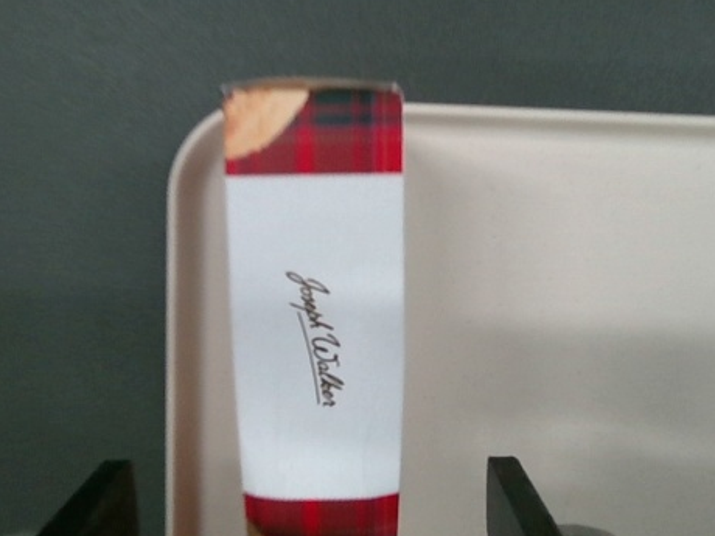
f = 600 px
Prompt: What's the length of the vector from the red cookie box at column 317, row 337 to the pale tray at column 627, row 355? I need it in mm. Tell me briefly.
Response: My estimate is 134 millimeters.

Prompt: distance the point at column 120, row 173 and the point at column 628, row 490
I need it in mm. Tell me briefly.
Response: About 213 millimeters apart.

Prompt: Estimate the camera's range to the pale tray at column 627, row 355. I need it in mm. Tell me briefly.
Response: The camera is 212 millimeters from the pale tray at column 627, row 355.

